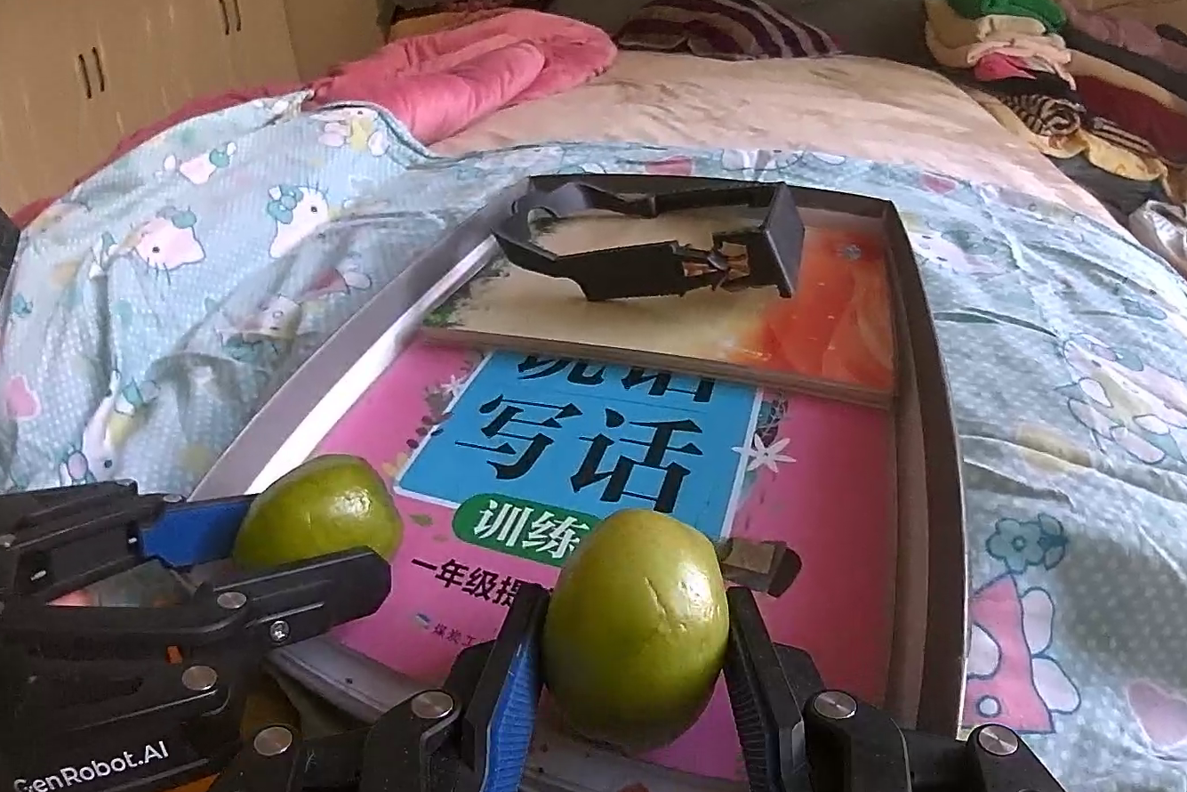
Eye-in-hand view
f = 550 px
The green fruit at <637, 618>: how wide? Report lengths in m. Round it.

0.03

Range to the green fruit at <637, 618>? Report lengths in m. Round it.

0.10

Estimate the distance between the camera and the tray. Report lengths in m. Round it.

0.21

